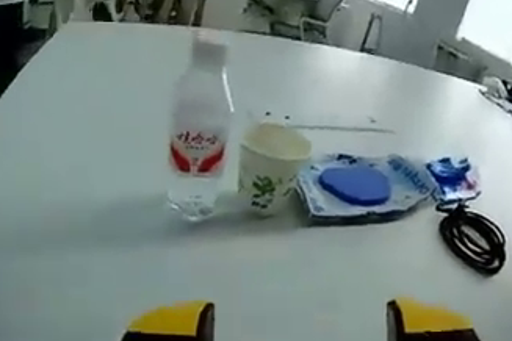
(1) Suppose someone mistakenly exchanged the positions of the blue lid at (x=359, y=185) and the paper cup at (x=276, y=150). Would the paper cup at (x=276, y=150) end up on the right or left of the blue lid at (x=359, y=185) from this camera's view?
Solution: right
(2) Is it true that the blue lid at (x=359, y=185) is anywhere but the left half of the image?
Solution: yes
